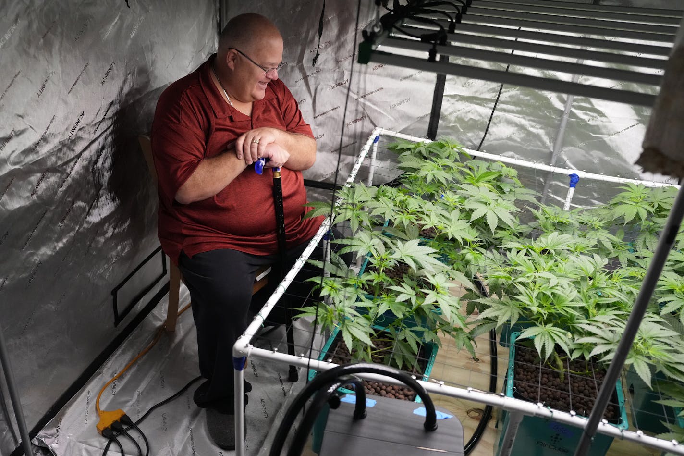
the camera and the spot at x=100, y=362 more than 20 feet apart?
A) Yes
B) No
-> B) No
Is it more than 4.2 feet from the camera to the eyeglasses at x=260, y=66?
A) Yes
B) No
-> A) Yes
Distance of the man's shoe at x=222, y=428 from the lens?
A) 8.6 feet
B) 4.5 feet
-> A) 8.6 feet
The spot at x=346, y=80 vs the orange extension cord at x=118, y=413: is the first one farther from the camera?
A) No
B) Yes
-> B) Yes
